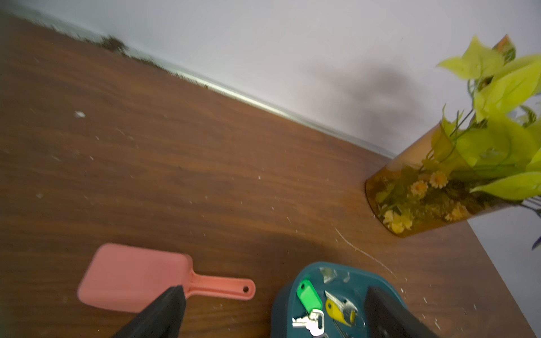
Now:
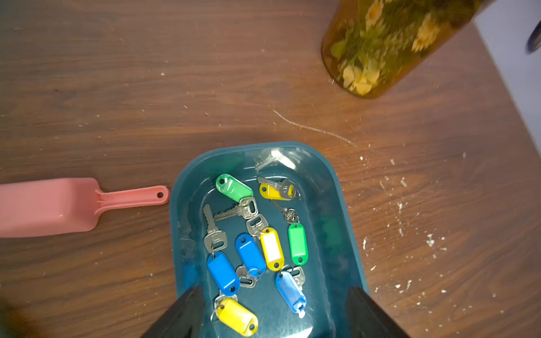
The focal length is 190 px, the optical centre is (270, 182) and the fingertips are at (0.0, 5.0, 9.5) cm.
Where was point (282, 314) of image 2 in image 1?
out of view
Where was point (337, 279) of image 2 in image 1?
out of view
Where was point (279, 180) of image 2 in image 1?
[343, 300]
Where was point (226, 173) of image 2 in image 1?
[308, 280]
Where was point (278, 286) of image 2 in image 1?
out of view
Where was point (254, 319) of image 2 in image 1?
out of view
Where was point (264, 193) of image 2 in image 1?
[329, 310]
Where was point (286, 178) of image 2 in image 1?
[349, 302]
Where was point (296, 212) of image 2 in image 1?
out of view
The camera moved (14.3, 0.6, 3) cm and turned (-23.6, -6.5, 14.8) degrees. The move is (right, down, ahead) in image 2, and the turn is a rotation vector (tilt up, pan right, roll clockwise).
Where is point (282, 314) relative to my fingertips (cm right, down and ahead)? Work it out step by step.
Match in image 1: out of view, so can't triangulate
Depth ≈ 22.0 cm
Right of the camera ≈ 1.4 cm
Down from the camera ≈ 14.2 cm
From the fingertips = (right, down, depth) - fingertips = (1.4, 14.2, 22.0) - (0.0, 5.0, 9.5) = (1.4, 9.2, 12.5) cm
Between the fingers? no
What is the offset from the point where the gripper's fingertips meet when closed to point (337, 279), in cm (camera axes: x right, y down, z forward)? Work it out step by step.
Match in image 1: out of view, so can't triangulate
Depth ≈ 21.6 cm
Right of the camera ≈ 7.5 cm
Down from the camera ≈ 10.3 cm
From the fingertips = (right, down, depth) - fingertips = (7.5, 10.3, 21.6) - (0.0, 5.0, 9.5) = (7.5, 5.3, 12.1) cm
Between the fingers? no
